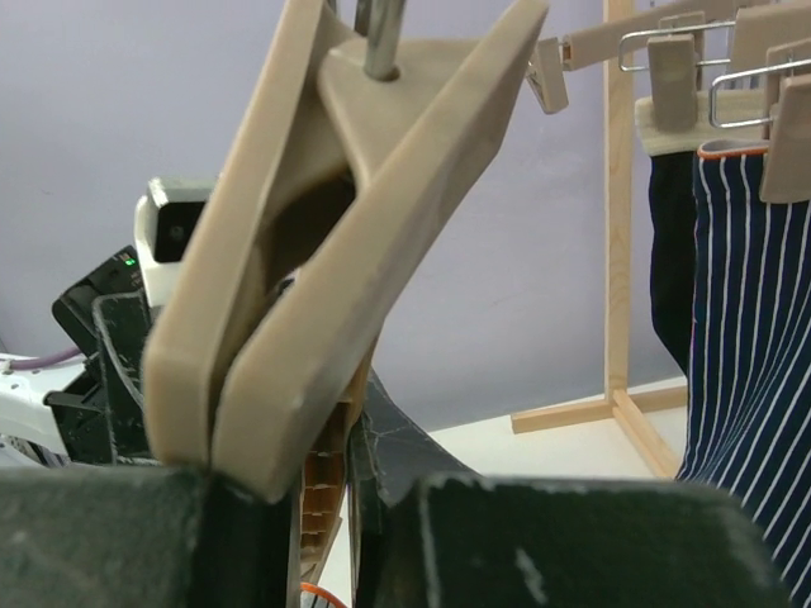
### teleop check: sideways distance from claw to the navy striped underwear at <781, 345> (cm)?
right: 20

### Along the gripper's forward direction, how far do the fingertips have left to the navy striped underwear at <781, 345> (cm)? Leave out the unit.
5

